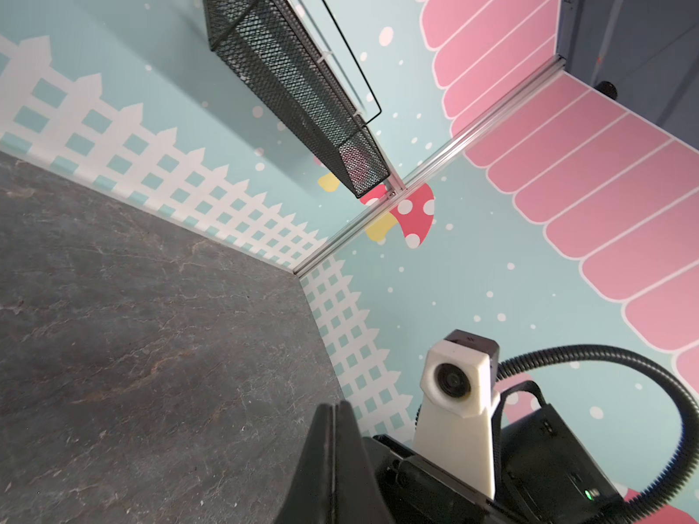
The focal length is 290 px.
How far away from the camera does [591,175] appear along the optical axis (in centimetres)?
71.3

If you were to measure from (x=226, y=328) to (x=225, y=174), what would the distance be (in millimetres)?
309

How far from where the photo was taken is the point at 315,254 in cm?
99.9

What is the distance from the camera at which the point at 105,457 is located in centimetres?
30.4

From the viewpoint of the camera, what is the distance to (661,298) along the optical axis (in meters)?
0.607

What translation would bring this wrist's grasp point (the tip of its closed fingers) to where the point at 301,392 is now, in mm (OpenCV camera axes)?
(-102, 223, 558)

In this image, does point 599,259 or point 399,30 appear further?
point 599,259

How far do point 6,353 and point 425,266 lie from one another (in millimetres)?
799

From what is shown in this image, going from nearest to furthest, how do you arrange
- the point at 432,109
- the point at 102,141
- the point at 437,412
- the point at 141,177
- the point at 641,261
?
the point at 437,412 < the point at 102,141 < the point at 141,177 < the point at 641,261 < the point at 432,109

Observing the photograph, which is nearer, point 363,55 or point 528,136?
point 363,55

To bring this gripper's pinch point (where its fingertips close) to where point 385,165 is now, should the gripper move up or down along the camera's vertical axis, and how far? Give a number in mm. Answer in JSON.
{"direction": "up", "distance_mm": 225}

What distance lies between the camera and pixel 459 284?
788mm

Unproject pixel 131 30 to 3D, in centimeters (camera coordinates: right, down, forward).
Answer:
(-31.0, -30.6, 38.5)

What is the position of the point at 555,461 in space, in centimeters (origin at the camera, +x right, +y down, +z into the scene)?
(14.0, 12.7, 21.3)

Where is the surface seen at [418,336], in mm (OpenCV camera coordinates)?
(181, 183, 801)

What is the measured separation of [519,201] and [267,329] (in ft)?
2.276

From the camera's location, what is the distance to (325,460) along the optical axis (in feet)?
0.239

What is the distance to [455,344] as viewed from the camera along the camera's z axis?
18.2cm

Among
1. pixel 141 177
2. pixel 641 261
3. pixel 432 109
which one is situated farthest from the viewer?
pixel 432 109

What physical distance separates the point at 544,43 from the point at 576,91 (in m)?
0.142

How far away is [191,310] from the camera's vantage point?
51.2 centimetres

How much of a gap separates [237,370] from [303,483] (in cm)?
52.1

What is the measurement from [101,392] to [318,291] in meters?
0.684

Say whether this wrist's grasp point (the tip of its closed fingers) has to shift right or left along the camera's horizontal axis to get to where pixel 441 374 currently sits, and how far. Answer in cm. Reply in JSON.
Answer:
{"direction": "right", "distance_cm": 6.1}

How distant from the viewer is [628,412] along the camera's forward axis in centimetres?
59.0

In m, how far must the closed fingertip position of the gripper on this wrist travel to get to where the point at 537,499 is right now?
0.203

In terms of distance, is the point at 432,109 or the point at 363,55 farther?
the point at 432,109
